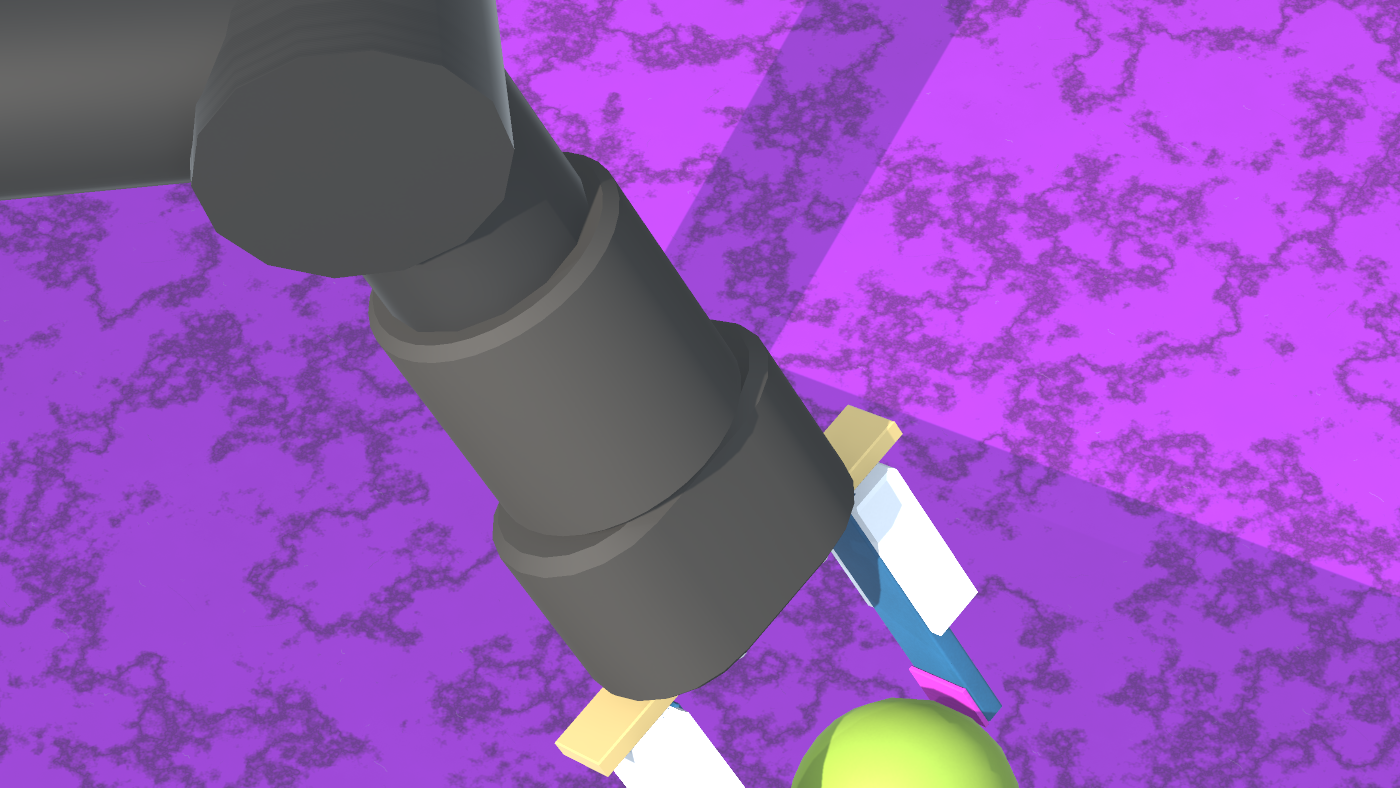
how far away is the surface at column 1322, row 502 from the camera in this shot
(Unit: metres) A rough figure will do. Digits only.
2.4
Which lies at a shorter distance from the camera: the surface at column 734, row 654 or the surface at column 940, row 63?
surface at column 734, row 654
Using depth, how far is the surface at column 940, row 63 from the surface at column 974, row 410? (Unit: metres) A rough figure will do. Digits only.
0.3
